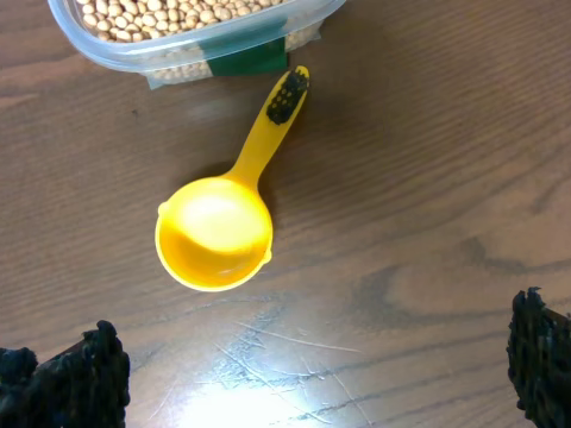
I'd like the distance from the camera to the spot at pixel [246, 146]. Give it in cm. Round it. Approximately 23cm.
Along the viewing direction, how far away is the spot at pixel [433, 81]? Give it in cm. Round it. The depth is 26cm.
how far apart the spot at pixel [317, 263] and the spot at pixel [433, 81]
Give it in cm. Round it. approx 15cm
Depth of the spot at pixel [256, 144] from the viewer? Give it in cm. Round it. The spot at pixel [256, 144] sits about 23cm away.
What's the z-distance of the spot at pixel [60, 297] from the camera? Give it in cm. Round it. The camera is 25cm from the spot at pixel [60, 297].
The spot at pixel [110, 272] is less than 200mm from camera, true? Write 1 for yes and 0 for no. 0
